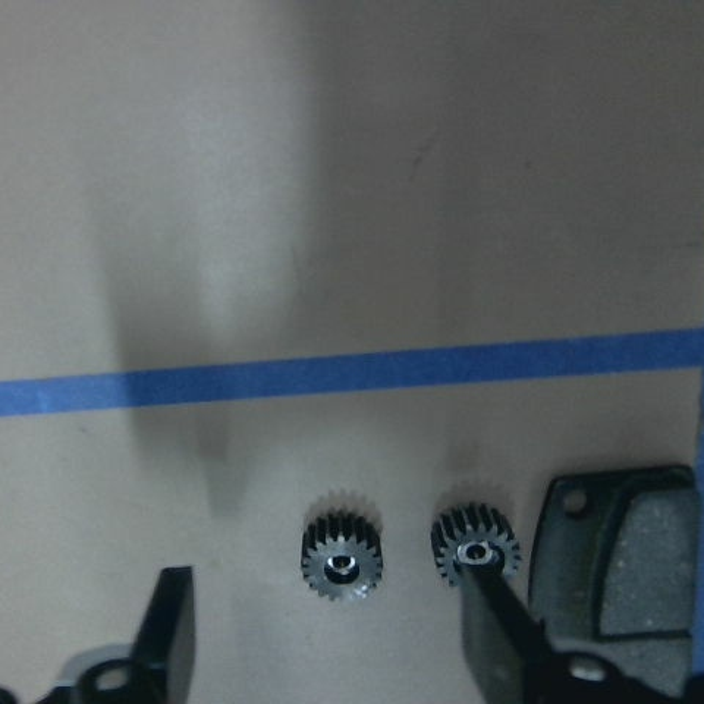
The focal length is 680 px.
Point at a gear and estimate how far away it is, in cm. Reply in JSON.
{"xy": [343, 561], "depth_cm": 18.4}
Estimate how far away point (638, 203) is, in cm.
15.4
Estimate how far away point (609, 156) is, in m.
0.151
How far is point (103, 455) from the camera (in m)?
0.183
